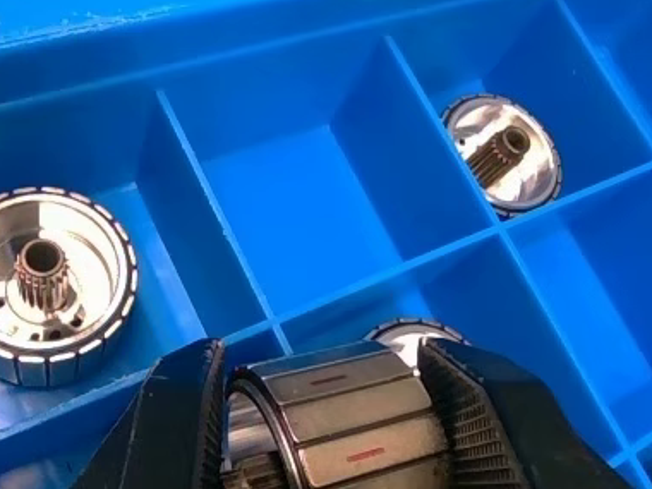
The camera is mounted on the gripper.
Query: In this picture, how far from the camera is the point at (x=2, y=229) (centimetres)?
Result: Looks like 12cm.
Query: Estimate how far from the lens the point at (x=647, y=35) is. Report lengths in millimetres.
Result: Looks like 214mm.
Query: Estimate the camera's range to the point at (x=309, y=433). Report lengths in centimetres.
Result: The camera is 8cm from the point at (x=309, y=433).
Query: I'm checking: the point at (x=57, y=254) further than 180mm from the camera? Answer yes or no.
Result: No.
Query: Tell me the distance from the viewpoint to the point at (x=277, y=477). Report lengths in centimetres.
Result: Maybe 8cm.
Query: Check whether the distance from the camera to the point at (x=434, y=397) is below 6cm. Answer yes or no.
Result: No.
